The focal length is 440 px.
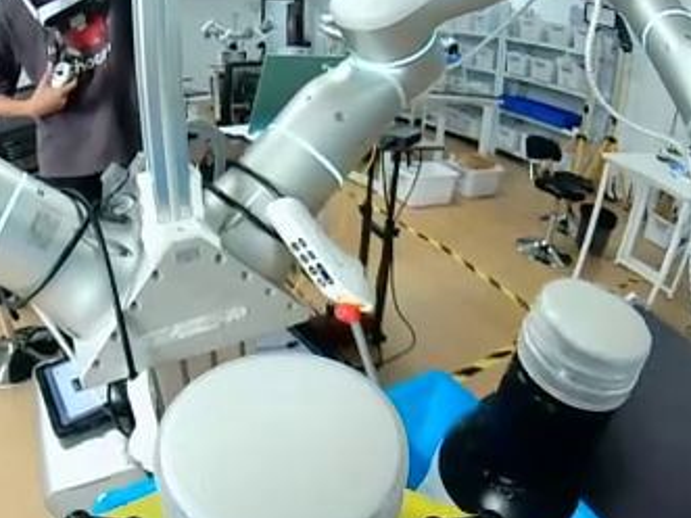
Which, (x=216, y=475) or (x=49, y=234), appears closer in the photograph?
(x=216, y=475)

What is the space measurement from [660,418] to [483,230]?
2.317 meters

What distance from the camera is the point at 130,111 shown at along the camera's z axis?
1.175m

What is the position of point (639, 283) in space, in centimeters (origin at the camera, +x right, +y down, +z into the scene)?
(176.1, 7.0, 221.5)

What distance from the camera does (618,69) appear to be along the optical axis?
3220 mm

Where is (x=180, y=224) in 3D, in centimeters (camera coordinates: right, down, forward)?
(-16.0, -3.7, 41.2)

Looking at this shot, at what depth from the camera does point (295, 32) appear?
527.0cm

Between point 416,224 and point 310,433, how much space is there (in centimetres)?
256.3

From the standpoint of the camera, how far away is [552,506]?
0.125 m

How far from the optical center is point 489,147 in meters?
3.833

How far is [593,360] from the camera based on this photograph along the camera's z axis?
0.326ft

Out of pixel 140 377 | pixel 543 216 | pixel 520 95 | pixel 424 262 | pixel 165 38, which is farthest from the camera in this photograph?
pixel 520 95

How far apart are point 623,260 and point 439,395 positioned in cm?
273.2

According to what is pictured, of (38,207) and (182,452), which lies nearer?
(182,452)

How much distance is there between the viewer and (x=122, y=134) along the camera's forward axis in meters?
1.181

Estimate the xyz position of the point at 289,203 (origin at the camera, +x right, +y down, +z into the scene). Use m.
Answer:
(-0.060, -0.061, 0.474)

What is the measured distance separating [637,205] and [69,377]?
2.991m

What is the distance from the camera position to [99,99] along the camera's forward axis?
43.24 inches

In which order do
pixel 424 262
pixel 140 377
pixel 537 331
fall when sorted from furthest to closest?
1. pixel 424 262
2. pixel 140 377
3. pixel 537 331

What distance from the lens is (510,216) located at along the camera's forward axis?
280.8 cm

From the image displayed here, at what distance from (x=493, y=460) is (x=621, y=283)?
2569 millimetres

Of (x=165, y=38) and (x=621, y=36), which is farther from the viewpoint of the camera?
(x=621, y=36)

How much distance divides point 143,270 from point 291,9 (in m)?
5.822
